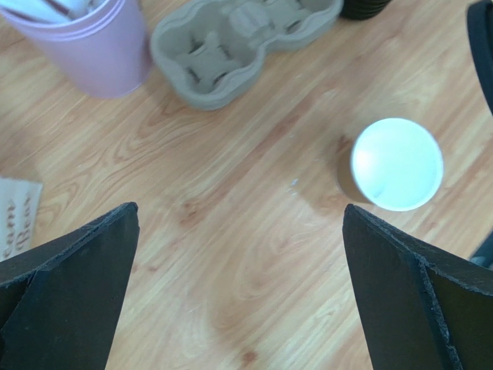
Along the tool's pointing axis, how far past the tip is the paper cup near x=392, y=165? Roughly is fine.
193 millimetres

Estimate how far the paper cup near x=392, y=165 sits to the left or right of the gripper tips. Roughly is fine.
right by 170 millimetres

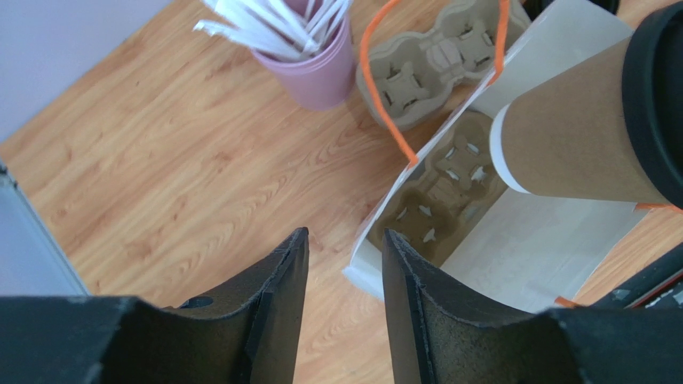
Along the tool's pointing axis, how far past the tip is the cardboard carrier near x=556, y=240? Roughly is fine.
60 millimetres

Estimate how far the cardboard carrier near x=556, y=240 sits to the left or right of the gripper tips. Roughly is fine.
right by 158 millimetres

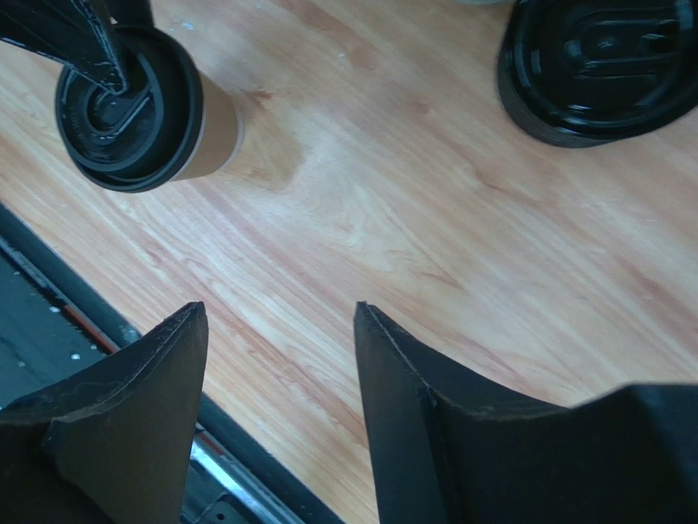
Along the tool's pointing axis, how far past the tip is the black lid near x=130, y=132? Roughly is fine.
121 millimetres

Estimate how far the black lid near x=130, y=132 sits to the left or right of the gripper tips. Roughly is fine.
left by 77 millimetres

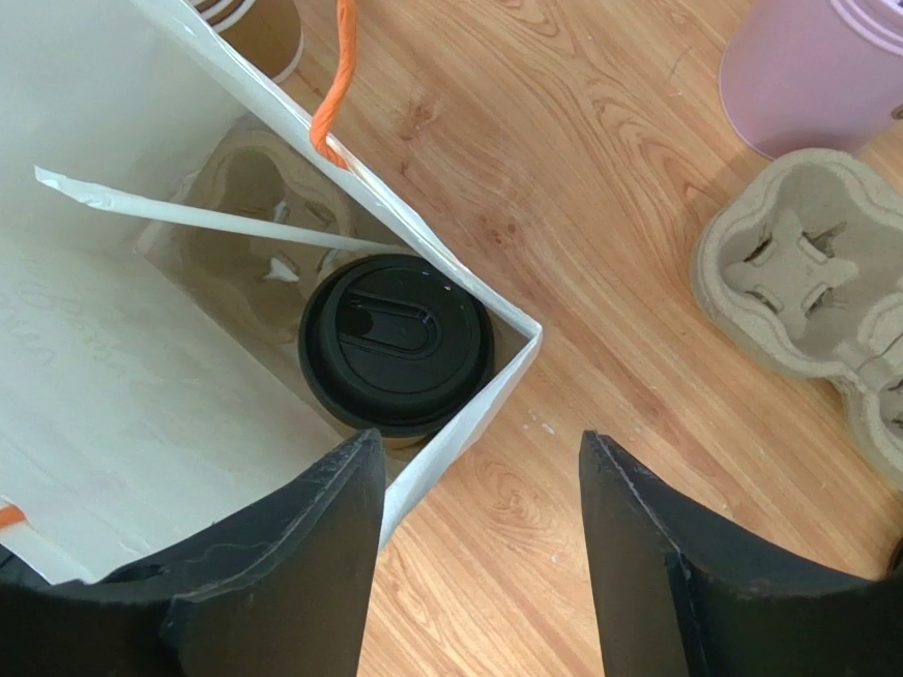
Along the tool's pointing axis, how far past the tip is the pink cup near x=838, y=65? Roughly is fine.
212 millimetres

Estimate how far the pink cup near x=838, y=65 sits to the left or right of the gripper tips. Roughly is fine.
right by 159 millimetres

